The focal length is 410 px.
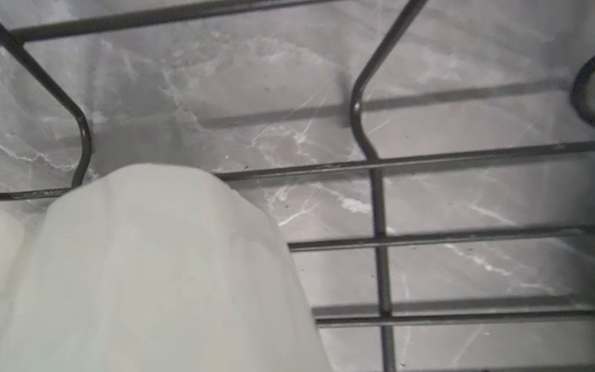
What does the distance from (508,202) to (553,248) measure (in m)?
0.022

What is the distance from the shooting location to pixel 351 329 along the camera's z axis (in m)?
0.179

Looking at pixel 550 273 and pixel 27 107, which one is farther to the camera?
pixel 550 273

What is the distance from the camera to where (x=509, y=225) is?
192 mm

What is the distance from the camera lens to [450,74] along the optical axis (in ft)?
0.624

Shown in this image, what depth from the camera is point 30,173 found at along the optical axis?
0.155 m

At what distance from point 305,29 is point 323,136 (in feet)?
0.136

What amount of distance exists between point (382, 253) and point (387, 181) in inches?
1.05

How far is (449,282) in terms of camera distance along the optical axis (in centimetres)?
18.7

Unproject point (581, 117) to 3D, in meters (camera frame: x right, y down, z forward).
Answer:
(0.099, -0.023, 0.198)

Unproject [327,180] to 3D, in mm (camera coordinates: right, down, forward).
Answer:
(10, -2, 180)

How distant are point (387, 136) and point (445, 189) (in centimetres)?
2.9

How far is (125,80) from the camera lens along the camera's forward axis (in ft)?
0.539

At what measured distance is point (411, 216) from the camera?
185mm

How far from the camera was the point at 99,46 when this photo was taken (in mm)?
162

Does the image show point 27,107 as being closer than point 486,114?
Yes

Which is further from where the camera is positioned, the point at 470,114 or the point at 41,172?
the point at 470,114

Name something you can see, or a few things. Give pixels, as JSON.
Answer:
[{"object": "white mug", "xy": [153, 371]}]
